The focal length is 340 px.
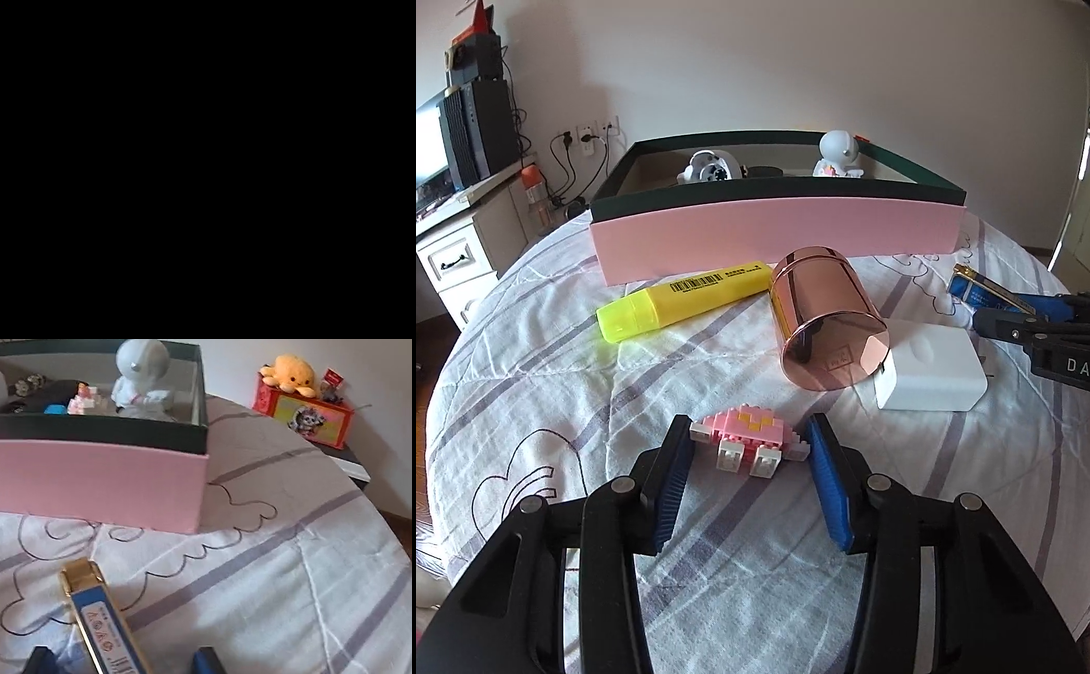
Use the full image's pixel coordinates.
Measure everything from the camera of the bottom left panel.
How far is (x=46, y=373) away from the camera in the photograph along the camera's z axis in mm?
333

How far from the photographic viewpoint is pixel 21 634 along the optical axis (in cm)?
10.9

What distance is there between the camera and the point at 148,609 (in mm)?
131

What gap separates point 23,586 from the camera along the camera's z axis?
128mm

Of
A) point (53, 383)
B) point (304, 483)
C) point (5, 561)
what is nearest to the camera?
point (5, 561)

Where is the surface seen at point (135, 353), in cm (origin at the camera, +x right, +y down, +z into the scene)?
(-5.0, -12.6, 25.1)

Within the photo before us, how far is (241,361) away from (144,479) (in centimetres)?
120.4

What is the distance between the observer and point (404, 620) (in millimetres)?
154

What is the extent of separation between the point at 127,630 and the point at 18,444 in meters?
0.103

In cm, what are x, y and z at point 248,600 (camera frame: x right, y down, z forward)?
(2.0, 4.0, 14.4)

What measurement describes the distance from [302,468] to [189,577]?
0.495 ft

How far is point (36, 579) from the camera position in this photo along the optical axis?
0.132m

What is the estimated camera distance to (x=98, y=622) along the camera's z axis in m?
0.103

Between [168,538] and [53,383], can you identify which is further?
[53,383]

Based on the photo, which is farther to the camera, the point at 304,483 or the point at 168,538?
the point at 304,483

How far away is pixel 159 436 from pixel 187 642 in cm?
8.7

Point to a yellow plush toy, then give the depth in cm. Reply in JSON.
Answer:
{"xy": [289, 372], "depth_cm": 105.3}

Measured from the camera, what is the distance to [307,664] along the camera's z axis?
0.123m
